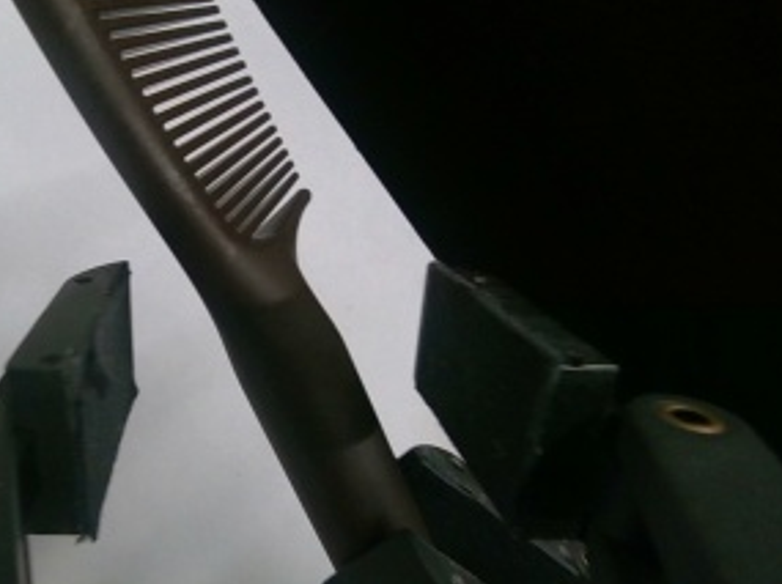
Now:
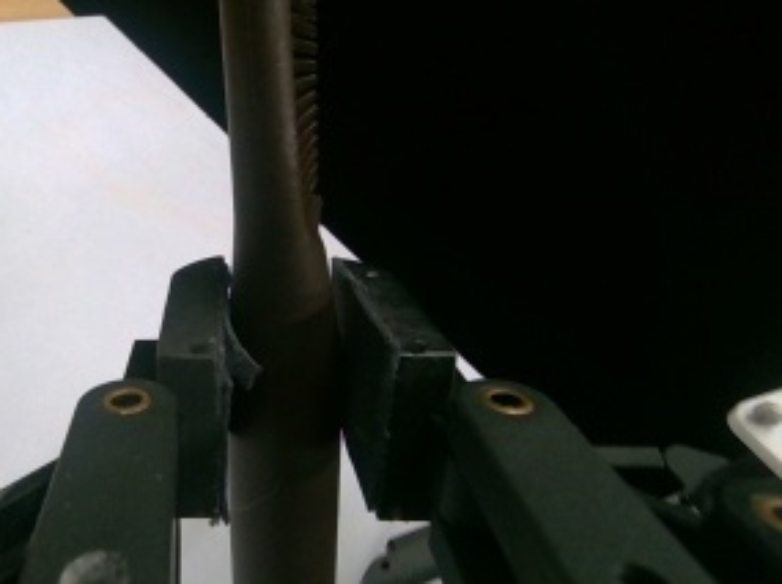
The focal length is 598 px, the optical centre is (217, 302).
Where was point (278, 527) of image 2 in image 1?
moved
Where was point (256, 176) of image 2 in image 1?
moved
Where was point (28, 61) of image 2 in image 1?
out of view
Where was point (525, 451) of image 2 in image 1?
on the gripper
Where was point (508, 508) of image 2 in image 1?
on the gripper
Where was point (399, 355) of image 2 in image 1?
on the gripper
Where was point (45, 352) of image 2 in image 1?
out of view
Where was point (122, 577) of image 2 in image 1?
on the gripper
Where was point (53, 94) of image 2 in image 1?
out of view
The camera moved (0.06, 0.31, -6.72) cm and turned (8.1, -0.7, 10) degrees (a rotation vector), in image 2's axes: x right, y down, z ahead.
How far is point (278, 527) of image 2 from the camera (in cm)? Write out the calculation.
Same point in image 1: it moved, so can't triangulate
Depth by eye ≈ 9.7 cm
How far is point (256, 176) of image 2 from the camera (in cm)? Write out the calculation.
Same point in image 1: it moved, so can't triangulate
Depth by eye ≈ 8.8 cm
